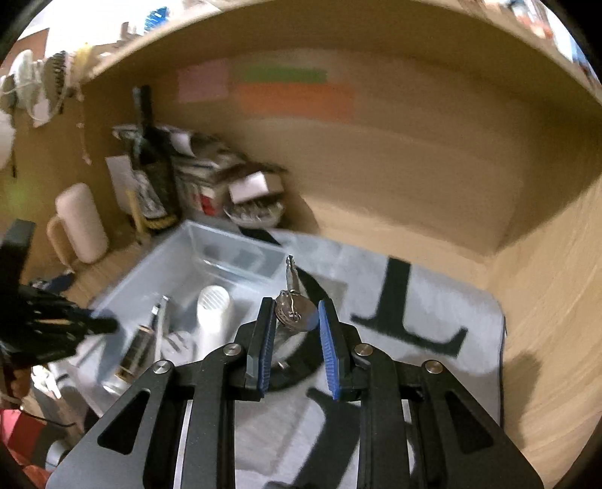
In this image, the depth of the grey mat at column 433, row 301 is roughly 29.6 cm.
In camera coordinates, the bin at column 181, row 248 has a depth of 29.9 cm.
Point column 201, row 298 appears at a camera distance of 25.4 cm.
